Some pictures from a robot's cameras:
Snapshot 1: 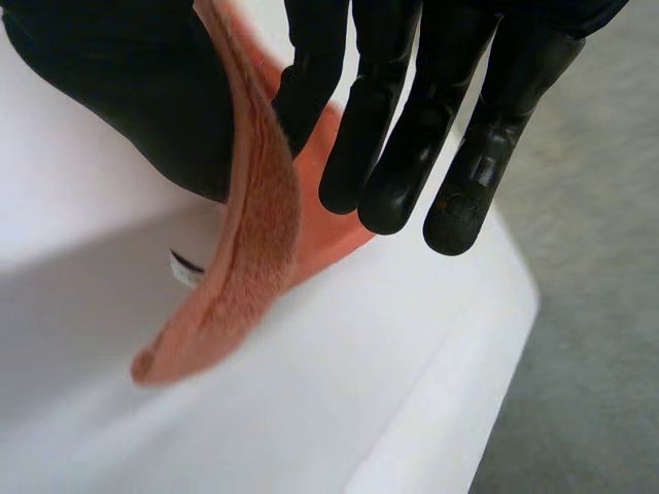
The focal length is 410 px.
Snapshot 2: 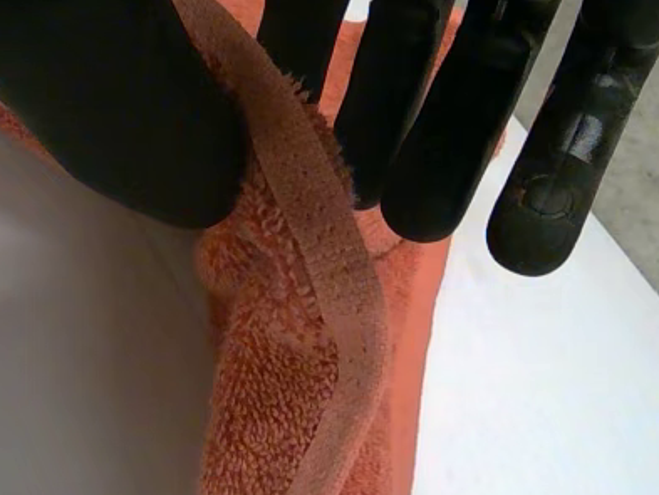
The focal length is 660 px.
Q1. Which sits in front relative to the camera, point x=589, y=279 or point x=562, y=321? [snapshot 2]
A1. Point x=562, y=321, I think.

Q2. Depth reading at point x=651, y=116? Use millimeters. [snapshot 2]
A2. Somewhere near 614 mm.

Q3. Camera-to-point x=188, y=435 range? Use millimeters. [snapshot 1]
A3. I'd say 250 mm.

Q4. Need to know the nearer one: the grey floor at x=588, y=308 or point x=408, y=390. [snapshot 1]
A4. Point x=408, y=390 is the nearer one.

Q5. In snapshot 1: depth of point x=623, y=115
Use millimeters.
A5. Around 578 mm.

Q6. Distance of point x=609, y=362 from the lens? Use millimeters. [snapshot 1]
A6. 715 mm or so.

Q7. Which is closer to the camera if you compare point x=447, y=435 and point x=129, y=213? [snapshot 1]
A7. That would be point x=129, y=213.

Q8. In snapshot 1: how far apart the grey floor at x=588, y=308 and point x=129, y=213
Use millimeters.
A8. Around 742 mm, point to point.

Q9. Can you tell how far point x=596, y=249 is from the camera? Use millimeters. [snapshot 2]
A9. The depth is 586 mm.

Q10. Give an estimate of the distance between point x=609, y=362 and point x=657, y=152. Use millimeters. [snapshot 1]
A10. approx 372 mm

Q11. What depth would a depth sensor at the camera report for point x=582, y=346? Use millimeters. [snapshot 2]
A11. 467 mm or so.

